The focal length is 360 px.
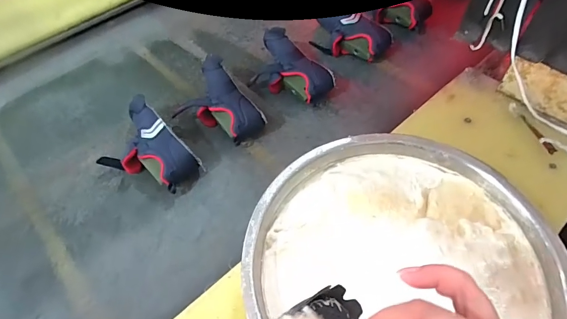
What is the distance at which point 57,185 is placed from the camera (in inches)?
25.19

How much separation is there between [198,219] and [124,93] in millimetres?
380

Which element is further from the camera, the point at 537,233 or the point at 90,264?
the point at 90,264

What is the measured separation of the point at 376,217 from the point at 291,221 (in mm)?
107

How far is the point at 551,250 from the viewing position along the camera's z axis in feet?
1.275

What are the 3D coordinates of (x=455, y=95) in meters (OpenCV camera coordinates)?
(0.313, -0.117, 0.654)

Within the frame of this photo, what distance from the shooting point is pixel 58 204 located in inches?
24.31

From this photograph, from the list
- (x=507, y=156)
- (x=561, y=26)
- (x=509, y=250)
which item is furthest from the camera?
(x=507, y=156)

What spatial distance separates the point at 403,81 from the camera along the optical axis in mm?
767

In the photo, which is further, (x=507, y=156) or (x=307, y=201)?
(x=507, y=156)

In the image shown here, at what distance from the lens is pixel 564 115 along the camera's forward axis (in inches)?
23.63

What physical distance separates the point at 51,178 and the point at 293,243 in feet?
1.596

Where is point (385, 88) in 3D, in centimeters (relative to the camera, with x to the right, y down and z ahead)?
(21.2, -14.7, 74.5)

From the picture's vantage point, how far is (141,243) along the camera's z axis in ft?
1.849

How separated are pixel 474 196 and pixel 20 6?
41.45 inches

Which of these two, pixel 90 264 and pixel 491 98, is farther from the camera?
pixel 491 98

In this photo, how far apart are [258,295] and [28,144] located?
0.594 meters

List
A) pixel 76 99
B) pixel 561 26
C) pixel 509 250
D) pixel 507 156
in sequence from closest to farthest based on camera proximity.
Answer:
1. pixel 509 250
2. pixel 561 26
3. pixel 507 156
4. pixel 76 99

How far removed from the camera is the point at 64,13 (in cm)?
90.8

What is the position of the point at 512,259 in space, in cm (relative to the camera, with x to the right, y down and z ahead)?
(26.2, 11.4, 41.0)

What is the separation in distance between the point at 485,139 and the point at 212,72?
0.506m

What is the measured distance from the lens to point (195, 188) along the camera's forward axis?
0.621 metres

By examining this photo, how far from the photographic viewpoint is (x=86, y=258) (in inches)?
22.00
